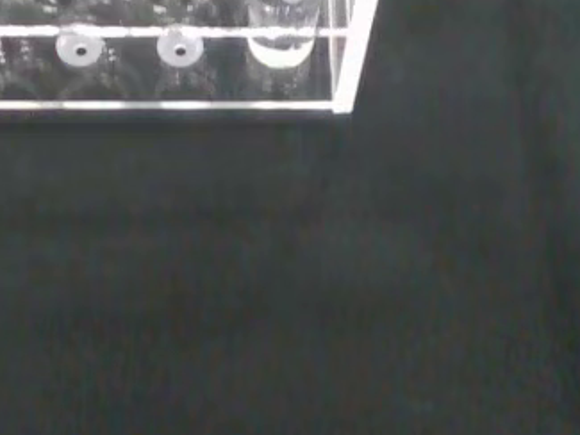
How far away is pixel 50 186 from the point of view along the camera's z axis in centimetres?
25.4

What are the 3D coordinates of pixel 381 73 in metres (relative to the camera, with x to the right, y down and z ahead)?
(0.022, -0.035, 0.272)

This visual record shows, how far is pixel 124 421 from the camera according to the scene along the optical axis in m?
0.235

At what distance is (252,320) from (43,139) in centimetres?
6.6

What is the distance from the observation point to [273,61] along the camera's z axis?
0.875 feet

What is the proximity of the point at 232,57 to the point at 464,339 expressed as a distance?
8.7 centimetres

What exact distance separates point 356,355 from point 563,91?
0.086m

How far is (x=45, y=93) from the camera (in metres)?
0.262

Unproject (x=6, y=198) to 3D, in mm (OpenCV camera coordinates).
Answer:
(-66, -4, 253)

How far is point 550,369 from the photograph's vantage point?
0.246 metres

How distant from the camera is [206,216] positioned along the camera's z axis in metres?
0.254

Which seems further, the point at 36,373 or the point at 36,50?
the point at 36,50

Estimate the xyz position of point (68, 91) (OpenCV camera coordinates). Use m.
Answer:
(-0.053, -0.030, 0.263)

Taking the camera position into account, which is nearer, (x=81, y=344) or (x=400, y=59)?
(x=81, y=344)

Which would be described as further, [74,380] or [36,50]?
[36,50]

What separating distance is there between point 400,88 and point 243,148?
0.042 metres

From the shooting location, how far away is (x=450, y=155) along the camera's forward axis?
10.42 inches

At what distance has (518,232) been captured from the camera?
258 mm

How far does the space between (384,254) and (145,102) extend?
0.068m

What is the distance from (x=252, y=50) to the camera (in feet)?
0.876

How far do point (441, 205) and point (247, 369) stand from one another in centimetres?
6.1
